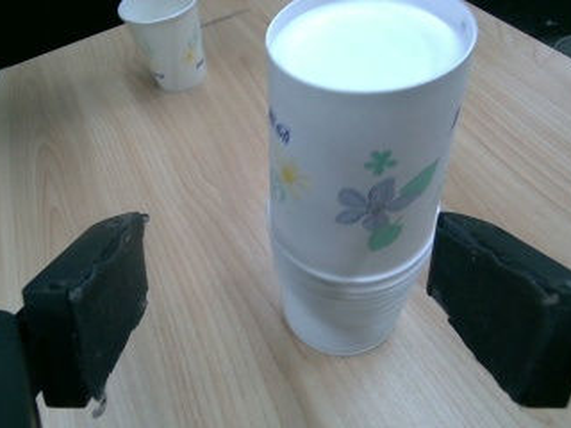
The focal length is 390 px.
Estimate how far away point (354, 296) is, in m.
0.158
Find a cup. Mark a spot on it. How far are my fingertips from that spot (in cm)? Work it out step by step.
Where the fingertips would meet: at (286, 236), depth ≈ 11.2 cm
Cup: at (161, 22), depth ≈ 33.0 cm
Ahead = object depth - fingertip depth = 33.0 - 11.2 = 21.8 cm
Right of the fingertips ≈ -9.0 cm
Down from the fingertips ≈ -17.0 cm
Total distance = sqrt(ahead^2 + right^2 + down^2) = sqrt(21.8^2 + (-9.0)^2 + (-17.0)^2) = 29.1 cm
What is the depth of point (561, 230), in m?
0.258
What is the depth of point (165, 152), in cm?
35.0
